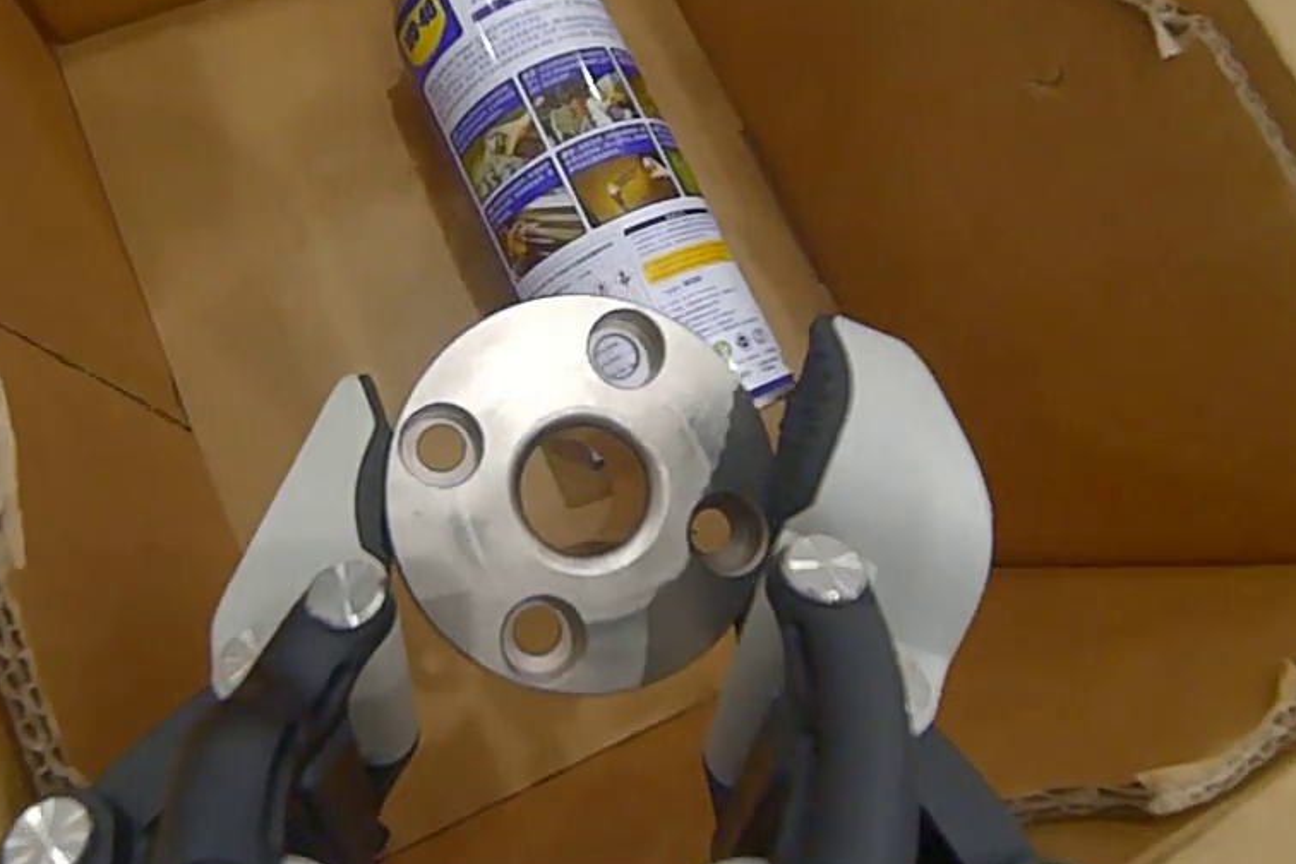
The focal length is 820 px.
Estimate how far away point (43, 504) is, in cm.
12.4
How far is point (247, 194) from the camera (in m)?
0.28
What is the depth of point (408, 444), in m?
0.11
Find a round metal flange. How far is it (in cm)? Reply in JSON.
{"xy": [563, 494], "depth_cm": 25.7}
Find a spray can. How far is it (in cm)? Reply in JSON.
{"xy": [580, 160], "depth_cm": 22.1}
